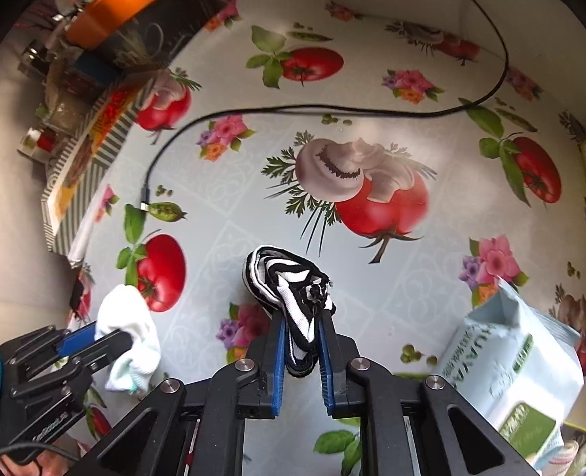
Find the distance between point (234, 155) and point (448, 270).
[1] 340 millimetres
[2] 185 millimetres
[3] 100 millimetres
2

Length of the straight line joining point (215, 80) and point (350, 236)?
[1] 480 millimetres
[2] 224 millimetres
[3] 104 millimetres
2

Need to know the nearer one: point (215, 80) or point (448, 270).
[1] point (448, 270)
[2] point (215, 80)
1

